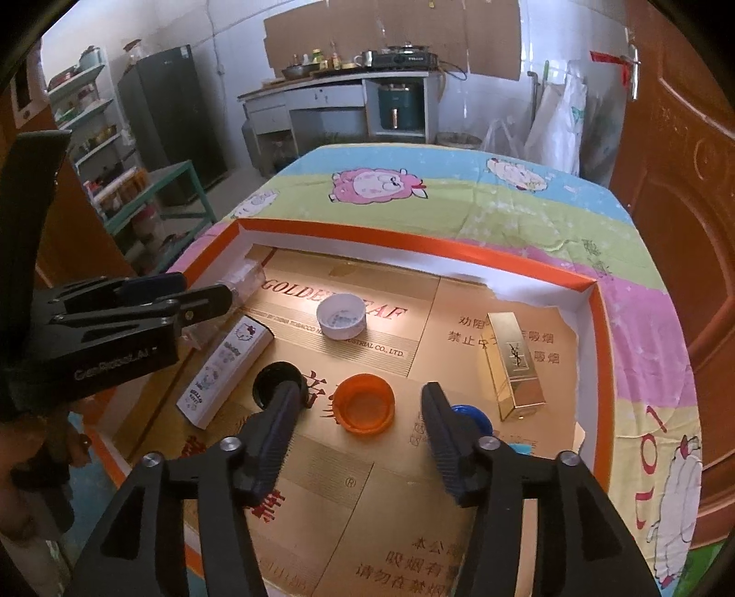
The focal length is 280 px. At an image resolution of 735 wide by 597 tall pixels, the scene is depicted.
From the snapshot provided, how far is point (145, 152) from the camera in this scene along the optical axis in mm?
1493

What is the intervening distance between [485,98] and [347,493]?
6.452 ft

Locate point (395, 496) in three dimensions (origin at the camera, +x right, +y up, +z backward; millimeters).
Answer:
(16, -85, -113)

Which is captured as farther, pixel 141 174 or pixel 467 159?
pixel 141 174

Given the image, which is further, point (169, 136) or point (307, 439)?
point (169, 136)

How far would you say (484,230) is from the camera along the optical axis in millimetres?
234

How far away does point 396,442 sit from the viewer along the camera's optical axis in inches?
5.09

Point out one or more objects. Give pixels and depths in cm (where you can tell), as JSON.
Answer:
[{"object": "gold box", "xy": [515, 363], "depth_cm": 12.7}, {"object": "white cap", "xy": [341, 317], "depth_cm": 17.1}, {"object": "orange cap", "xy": [365, 402], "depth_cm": 14.1}, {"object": "blue cap", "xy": [473, 416]}, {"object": "black cap", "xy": [276, 381]}]

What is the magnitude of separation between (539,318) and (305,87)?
1700 millimetres

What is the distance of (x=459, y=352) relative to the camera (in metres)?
0.156

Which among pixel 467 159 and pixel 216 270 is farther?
pixel 467 159

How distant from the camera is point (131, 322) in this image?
8.7cm

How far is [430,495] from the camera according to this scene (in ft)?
0.363

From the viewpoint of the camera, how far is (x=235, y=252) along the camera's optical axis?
242 millimetres

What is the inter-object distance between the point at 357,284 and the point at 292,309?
1.95 inches

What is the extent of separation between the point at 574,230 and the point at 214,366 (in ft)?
1.135

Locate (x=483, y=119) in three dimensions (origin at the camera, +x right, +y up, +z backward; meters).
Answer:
(0.758, 1.230, -1.353)

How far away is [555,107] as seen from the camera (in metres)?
0.721
